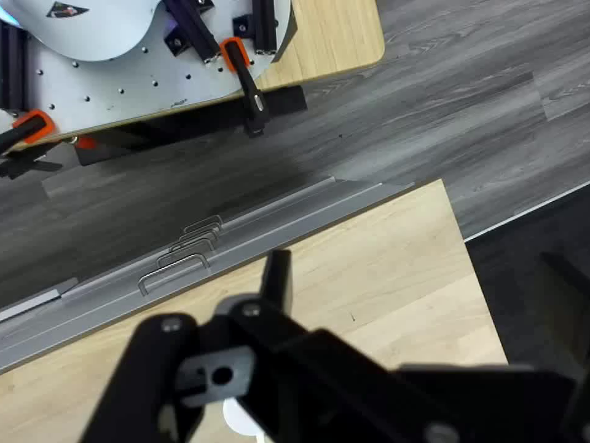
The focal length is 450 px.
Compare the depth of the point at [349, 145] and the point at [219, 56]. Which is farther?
The point at [349, 145]
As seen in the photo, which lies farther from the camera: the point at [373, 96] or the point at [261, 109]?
The point at [373, 96]
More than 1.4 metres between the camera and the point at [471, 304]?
No
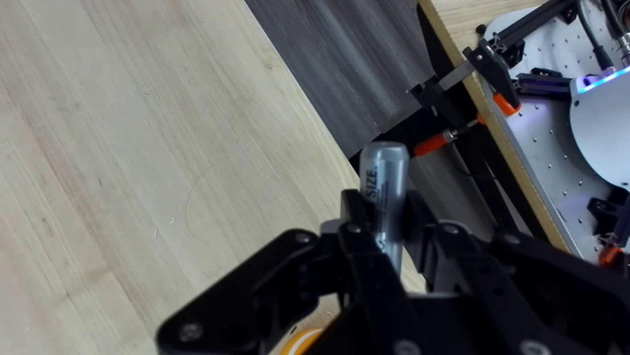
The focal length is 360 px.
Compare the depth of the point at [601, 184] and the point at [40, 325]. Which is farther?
The point at [601, 184]
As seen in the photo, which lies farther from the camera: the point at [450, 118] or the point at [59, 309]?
The point at [450, 118]
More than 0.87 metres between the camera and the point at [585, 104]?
No
